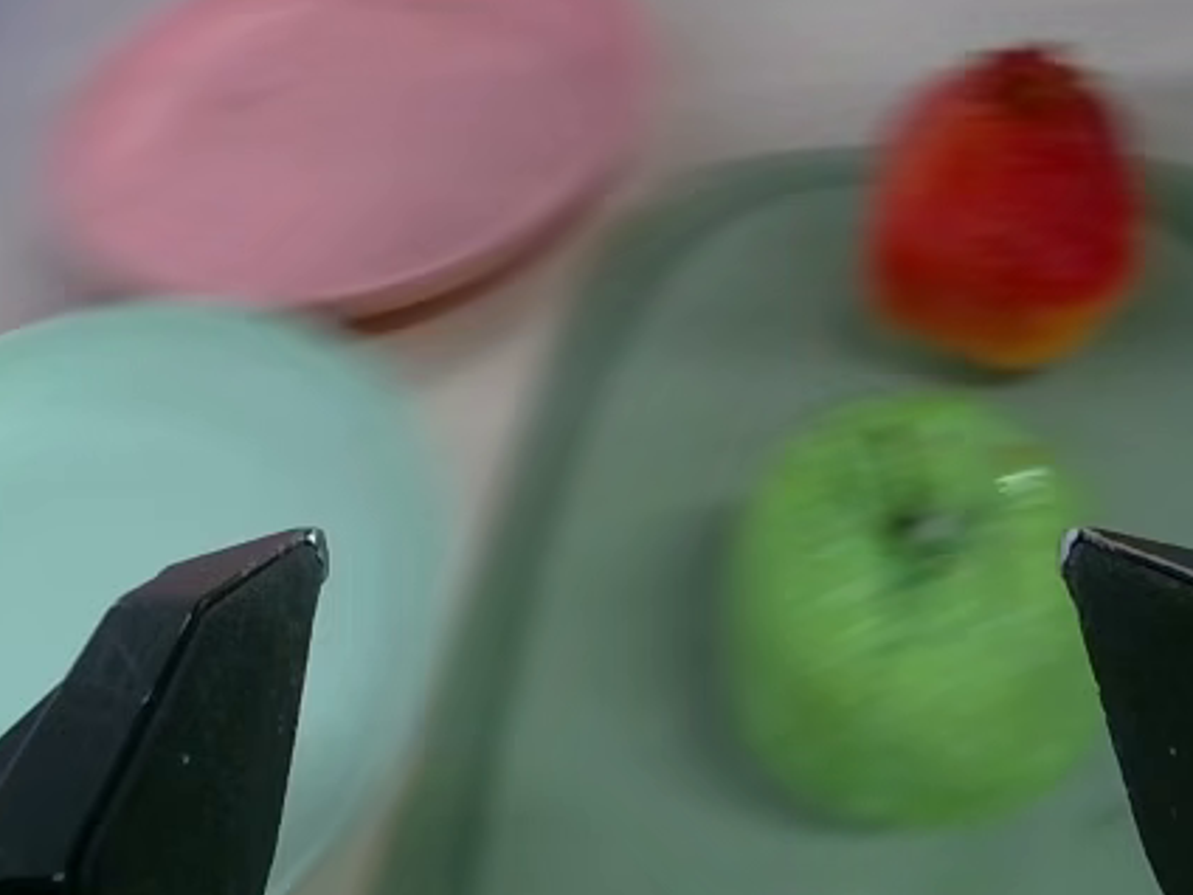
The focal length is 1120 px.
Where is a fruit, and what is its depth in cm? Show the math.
Position in the image: (1008, 198)
Edges: (993, 366), (1020, 49)
Span in the image = sqrt((1020 - 993)^2 + (366 - 49)^2) = 318 px
Physical span: about 6.9 cm
Depth = focal length * physical span / span in the image = 1120 * 6.9 / 318 = 24.3 cm
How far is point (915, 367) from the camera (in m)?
0.273
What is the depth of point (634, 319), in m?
0.297
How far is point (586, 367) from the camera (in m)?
0.289
